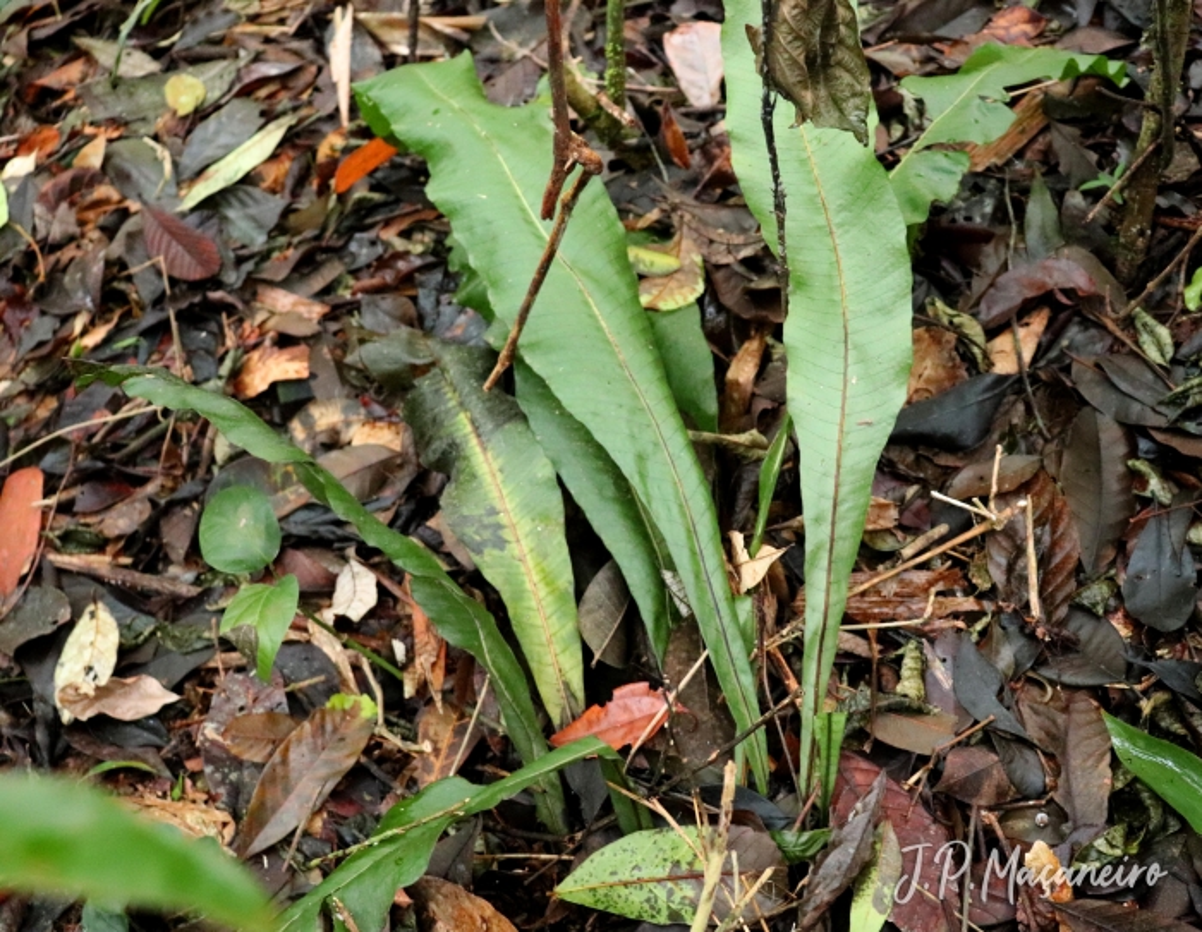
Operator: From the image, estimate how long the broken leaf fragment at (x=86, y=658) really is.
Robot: about 3.2 in
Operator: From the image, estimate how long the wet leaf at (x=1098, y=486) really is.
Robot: about 3.9 in
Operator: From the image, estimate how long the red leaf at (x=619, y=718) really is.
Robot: about 3.1 in
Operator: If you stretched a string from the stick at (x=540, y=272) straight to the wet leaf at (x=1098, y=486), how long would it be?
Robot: about 14.2 in
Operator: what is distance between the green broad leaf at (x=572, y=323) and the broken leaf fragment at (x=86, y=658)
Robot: about 15.7 in
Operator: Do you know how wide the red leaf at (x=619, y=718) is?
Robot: about 1.3 in
